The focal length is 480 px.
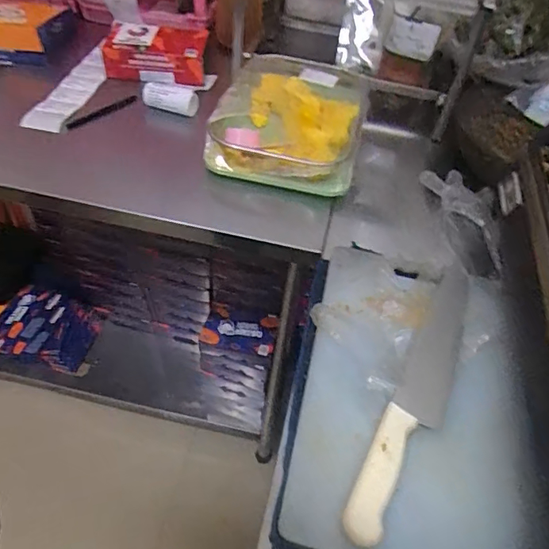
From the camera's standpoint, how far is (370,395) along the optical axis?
18.73 inches

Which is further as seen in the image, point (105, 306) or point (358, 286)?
point (105, 306)

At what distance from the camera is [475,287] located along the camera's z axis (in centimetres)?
60.2

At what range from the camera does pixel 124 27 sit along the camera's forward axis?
3.046 ft

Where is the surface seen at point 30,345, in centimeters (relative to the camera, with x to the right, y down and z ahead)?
(-67.1, 19.5, 131.9)

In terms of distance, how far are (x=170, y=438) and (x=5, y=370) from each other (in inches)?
19.73

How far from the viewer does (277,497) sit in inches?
17.21

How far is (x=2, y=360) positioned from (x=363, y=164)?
1.119m

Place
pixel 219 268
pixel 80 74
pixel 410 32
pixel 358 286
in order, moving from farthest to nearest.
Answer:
1. pixel 219 268
2. pixel 80 74
3. pixel 410 32
4. pixel 358 286

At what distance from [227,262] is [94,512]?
2.828 feet

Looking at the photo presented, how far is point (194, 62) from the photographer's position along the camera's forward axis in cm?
86.6

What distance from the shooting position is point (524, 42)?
846mm

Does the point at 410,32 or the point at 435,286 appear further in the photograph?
the point at 410,32

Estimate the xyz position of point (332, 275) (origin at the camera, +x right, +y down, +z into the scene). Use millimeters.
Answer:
(74, 1, 607)

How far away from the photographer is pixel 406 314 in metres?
0.542

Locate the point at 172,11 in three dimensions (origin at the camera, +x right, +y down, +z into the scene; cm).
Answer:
(-22.7, -58.6, 106.9)

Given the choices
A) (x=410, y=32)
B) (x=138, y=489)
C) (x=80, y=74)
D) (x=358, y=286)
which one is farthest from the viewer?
(x=138, y=489)

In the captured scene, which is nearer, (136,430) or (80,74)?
(80,74)

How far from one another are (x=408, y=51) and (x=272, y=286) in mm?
578

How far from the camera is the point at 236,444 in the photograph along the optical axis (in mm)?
1353

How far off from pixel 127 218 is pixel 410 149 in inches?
23.29

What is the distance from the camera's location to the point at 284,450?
0.470 m

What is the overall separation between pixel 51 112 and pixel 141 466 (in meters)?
1.001
